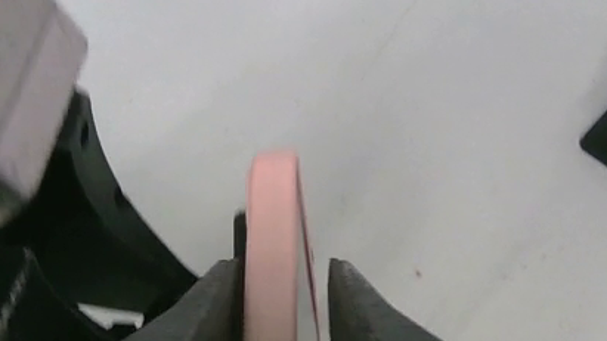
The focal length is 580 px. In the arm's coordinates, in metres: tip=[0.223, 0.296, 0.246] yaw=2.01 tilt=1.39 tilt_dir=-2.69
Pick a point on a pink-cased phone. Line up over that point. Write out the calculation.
Pink-cased phone: at (282, 325)
Where the gripper would land: (282, 273)
Gap right in the picture: about 0.002 m
Gap up in the picture: about -0.020 m
Picture right, in the arm's axes = (cos(yaw), sin(yaw)) = (cos(2.01), sin(2.01)) = (-0.425, 0.905)
Picture up, in the arm's axes = (-sin(yaw), cos(yaw)) = (-0.905, -0.425)
Move = gap right * picture right + gap up * picture up = 0.002 * (-0.425, 0.905) + (-0.020) * (-0.905, -0.425) = (0.017, 0.010) m
Goal = tip + move = (0.223, 0.296) + (0.017, 0.010) = (0.240, 0.306) m
Distance to move = sqrt(0.017^2 + 0.010^2) = 0.01972 m
Lined up to begin with (within 0.02 m)? 0.01972 < 0.02, so yes
